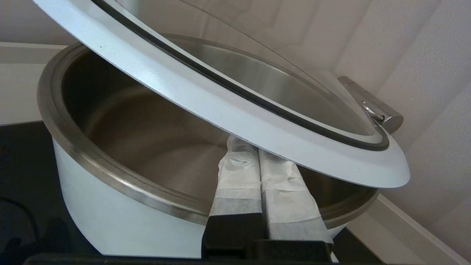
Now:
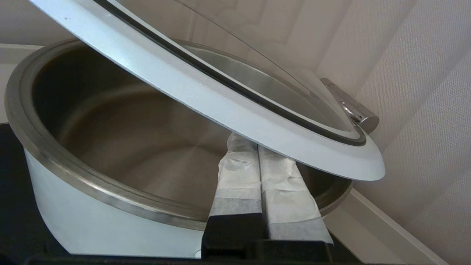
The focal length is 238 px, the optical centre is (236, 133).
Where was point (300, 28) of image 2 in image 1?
[318, 26]
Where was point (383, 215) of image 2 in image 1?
[407, 217]
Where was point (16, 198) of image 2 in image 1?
[46, 196]
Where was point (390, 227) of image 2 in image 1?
[414, 229]
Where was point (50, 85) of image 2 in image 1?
[79, 85]
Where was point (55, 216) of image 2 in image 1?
[87, 213]
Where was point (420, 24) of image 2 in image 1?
[448, 20]
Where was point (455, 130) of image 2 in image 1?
out of view
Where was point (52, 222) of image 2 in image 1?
[84, 219]
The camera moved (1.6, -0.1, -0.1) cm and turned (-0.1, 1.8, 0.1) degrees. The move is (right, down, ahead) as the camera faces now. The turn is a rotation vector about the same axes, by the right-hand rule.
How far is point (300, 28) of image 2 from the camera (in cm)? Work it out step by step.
In image 1: (318, 26)
Lens distortion: small
Corrected for the turn = (318, 26) rotated by (0.1, -1.8, -0.1) degrees = (310, 26)
Disparity in x = 310 - 300 = 10 px
Pixels from centre = 310 - 236 = 74 px
Depth = (focal length * move right - pixels from centre * move ahead) / disparity = (238 * 1.6 - 74 * (-0.1)) / 10 = (380.8 - (-7.4)) / 10 = 388.2 / 10 = 38.8 cm
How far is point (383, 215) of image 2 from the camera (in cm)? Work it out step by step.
In image 1: (407, 217)
Lens distortion: small
Corrected for the turn = (407, 217) rotated by (0.1, -1.8, -0.1) degrees = (396, 214)
Disparity in x = 396 - 383 = 13 px
Pixels from centre = 396 - 236 = 160 px
Depth = (focal length * move right - pixels from centre * move ahead) / disparity = (238 * 1.6 - 160 * (-0.1)) / 13 = (380.8 - (-16)) / 13 = 396.8 / 13 = 30.5 cm
